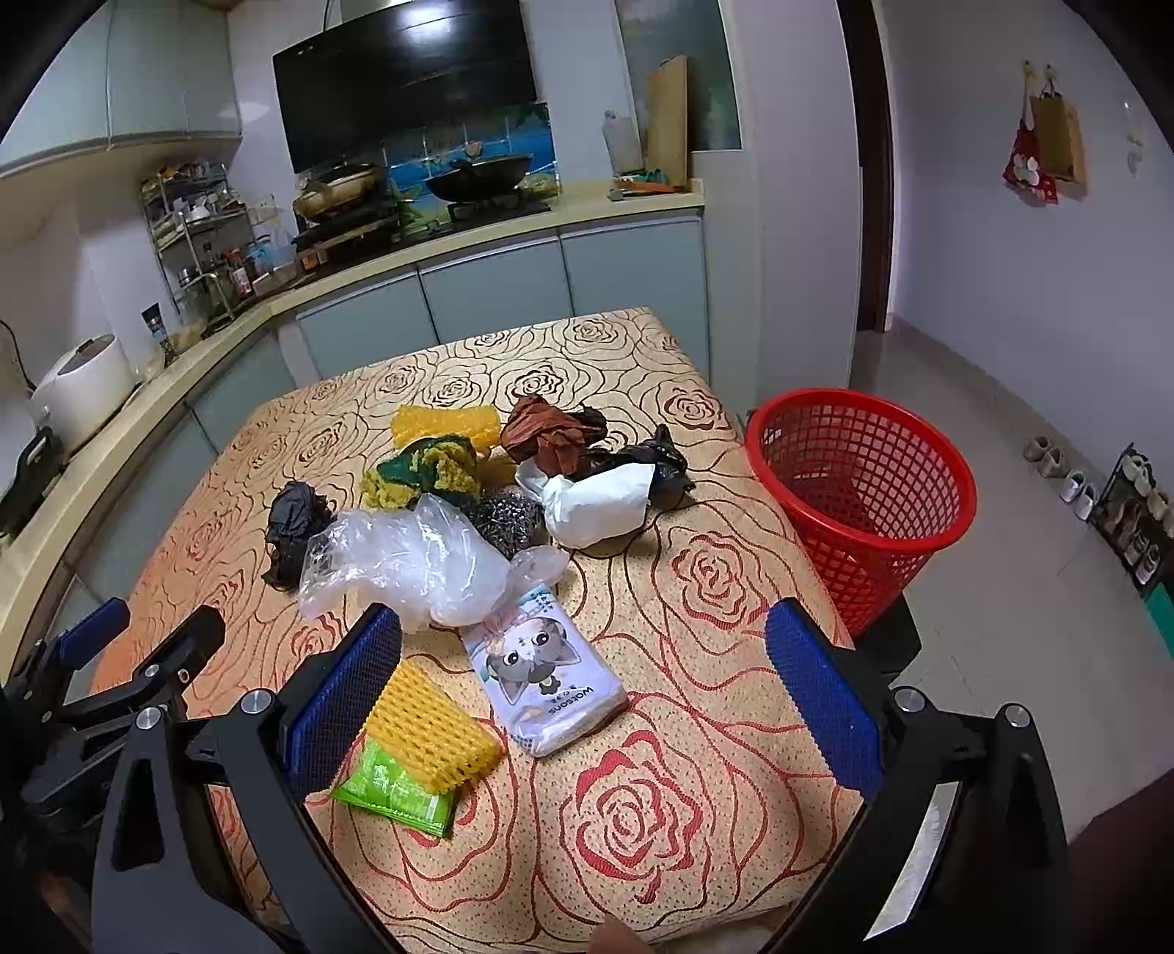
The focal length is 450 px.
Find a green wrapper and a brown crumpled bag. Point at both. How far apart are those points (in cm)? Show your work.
Green wrapper: at (389, 793), depth ≈ 15.7 cm
Brown crumpled bag: at (551, 434), depth ≈ 26.6 cm
Difference in the image plane ≈ 18.5 cm
Depth difference = 26.6 − 15.7 = 10.9 cm
Total distance = √(difference in the image plane² + depth difference²) = √(18.5² + 10.9²) = 21.5 cm
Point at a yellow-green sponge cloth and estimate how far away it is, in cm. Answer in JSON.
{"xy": [426, 467], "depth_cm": 22.6}
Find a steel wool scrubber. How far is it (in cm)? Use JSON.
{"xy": [511, 518], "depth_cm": 25.9}
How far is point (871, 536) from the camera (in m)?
0.24
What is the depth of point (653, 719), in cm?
19.1
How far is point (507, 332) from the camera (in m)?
0.59
